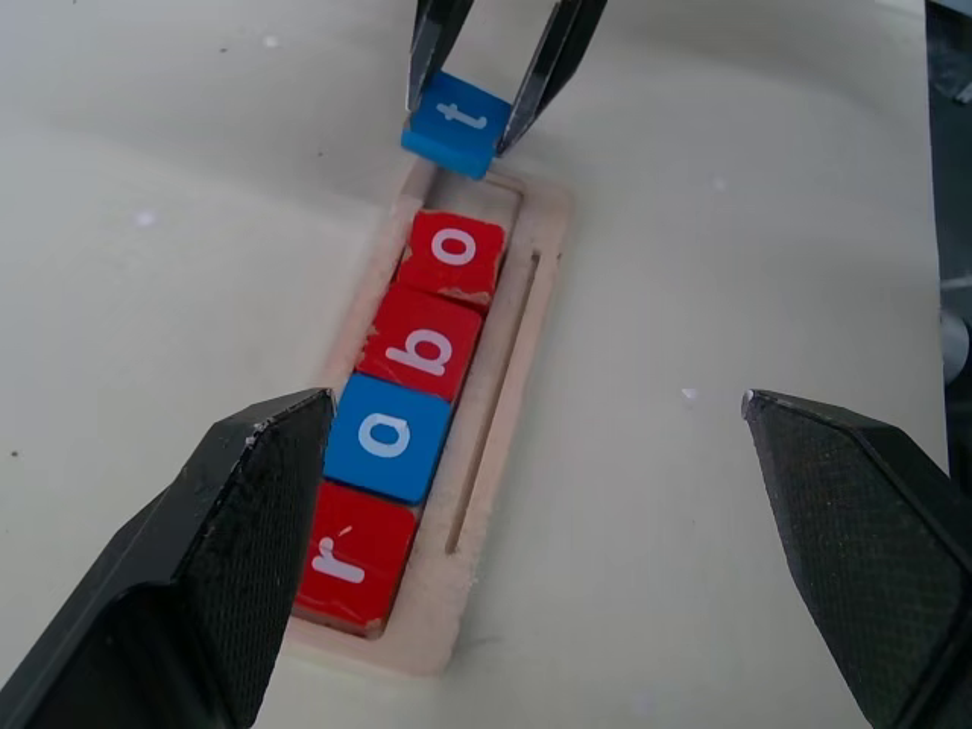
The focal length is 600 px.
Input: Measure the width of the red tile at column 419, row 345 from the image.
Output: 3.2 cm
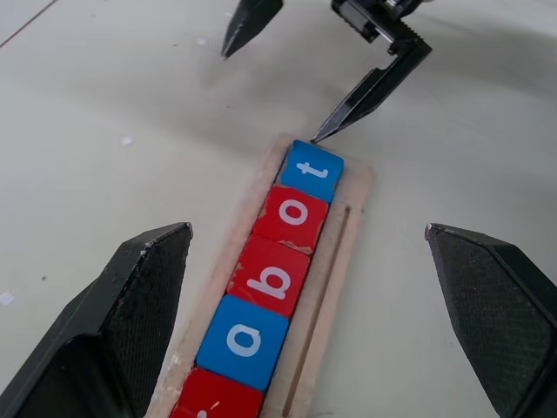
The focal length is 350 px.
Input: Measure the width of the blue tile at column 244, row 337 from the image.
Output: 3.2 cm
